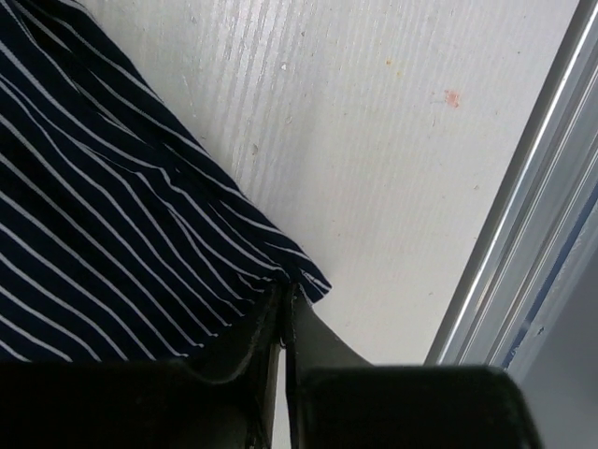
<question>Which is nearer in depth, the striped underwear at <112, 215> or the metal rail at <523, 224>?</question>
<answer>The striped underwear</answer>
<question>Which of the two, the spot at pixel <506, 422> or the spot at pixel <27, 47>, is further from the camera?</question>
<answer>The spot at pixel <27, 47></answer>
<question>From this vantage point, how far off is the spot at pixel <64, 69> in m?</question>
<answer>0.096 m</answer>
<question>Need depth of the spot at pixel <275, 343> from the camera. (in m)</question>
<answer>0.086 m</answer>
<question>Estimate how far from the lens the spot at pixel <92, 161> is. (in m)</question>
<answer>0.107 m</answer>
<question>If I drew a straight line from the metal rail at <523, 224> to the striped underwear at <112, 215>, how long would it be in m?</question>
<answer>0.191 m</answer>
